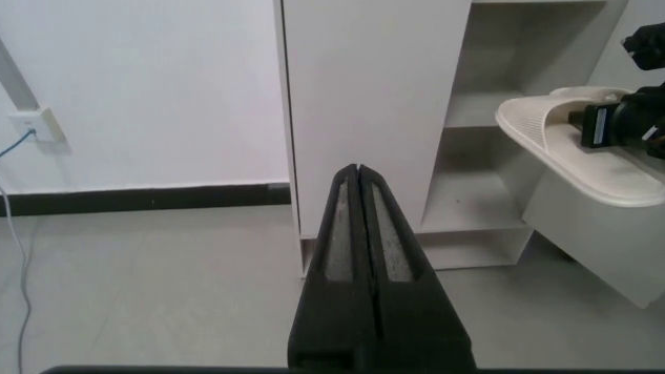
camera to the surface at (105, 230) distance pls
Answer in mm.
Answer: 709 mm.
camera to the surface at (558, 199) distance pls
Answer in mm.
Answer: 527 mm.
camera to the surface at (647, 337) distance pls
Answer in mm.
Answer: 579 mm.
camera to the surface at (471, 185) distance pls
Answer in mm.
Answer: 665 mm.
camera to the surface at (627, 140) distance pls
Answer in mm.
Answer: 284 mm.
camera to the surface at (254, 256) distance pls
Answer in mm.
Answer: 671 mm.
